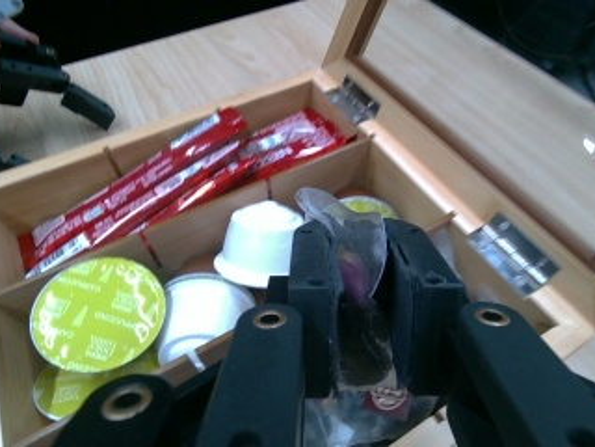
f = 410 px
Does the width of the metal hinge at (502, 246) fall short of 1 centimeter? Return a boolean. false
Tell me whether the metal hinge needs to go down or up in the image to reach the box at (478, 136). up
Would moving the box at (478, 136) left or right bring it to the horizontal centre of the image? left
